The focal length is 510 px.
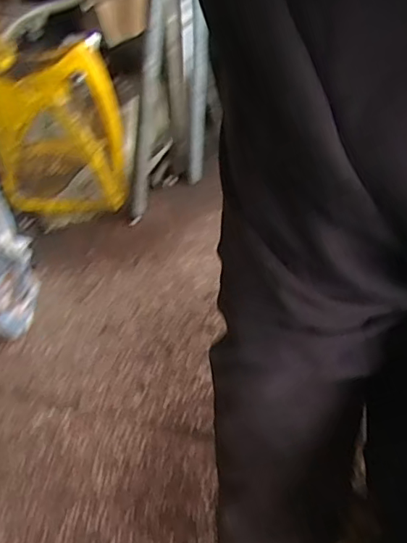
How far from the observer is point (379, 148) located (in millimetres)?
129

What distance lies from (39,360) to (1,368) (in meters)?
0.055

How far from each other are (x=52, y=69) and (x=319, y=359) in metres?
0.707

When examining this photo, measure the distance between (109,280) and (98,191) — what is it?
0.198m

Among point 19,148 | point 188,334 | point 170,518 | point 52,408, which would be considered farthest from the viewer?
point 19,148

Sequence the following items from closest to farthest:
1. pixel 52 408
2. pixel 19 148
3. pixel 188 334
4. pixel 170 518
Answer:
pixel 170 518 < pixel 52 408 < pixel 188 334 < pixel 19 148

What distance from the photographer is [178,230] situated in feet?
3.094

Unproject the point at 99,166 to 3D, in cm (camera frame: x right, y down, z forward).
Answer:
(-19.2, -18.7, 91.6)

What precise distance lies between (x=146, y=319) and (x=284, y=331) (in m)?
0.511

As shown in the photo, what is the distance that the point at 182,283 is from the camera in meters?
0.834

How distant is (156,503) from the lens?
1.847ft

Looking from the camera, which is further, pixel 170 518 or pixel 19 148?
pixel 19 148

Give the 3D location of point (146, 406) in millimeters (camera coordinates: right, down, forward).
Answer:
(-78, 182, 660)

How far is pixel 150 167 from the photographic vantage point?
1.031 meters

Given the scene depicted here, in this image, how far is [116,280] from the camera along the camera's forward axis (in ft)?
2.750

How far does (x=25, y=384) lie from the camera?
688mm

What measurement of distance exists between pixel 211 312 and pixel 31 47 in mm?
651

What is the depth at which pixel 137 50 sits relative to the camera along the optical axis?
3.525 feet

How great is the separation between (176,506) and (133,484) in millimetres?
57

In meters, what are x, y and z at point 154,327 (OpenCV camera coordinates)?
(-0.077, 0.088, 0.763)

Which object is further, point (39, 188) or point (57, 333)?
point (39, 188)

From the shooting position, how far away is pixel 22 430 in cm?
63.5

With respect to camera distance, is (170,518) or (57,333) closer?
(170,518)
